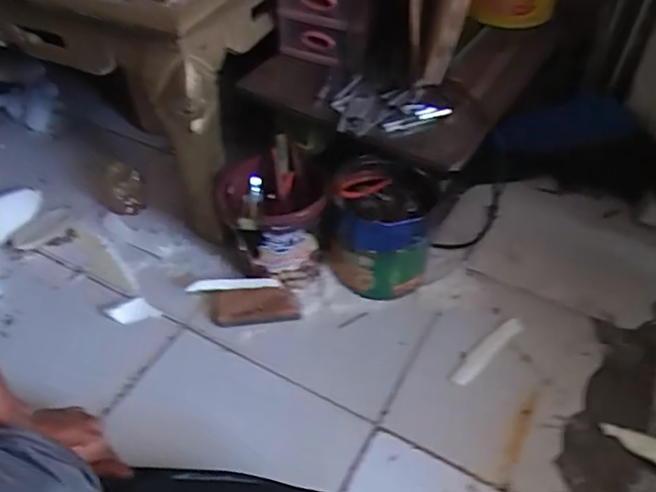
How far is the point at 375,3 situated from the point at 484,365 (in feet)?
1.564

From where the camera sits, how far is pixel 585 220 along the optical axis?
3.018 ft

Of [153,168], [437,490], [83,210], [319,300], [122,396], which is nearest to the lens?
[437,490]

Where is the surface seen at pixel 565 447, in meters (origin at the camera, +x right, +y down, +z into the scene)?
(0.281, 0.239, 0.669)

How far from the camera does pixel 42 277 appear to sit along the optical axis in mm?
833

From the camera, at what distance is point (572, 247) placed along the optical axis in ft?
2.867

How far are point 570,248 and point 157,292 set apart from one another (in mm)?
625

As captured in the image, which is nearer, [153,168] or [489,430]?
[489,430]

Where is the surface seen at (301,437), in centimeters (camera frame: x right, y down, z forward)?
(-3.2, 23.0, 68.1)

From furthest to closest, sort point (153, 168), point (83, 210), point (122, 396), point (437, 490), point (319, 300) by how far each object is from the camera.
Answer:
point (153, 168) → point (83, 210) → point (319, 300) → point (122, 396) → point (437, 490)

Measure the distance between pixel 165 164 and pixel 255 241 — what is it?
35.7 centimetres

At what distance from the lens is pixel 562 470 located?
2.131 feet

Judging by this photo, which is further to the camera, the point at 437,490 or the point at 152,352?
the point at 152,352

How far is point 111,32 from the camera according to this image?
653mm

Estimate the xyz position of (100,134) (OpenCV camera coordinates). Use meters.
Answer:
(-0.436, -0.213, 1.081)

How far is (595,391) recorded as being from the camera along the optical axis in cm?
71.2

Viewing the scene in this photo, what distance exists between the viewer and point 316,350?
0.756 meters

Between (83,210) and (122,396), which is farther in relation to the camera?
(83,210)

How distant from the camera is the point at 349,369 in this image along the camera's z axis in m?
0.736

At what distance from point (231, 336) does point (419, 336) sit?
25.5 cm

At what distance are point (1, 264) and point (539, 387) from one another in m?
0.779

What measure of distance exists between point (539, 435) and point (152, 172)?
2.461 ft

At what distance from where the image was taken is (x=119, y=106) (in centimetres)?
105.1
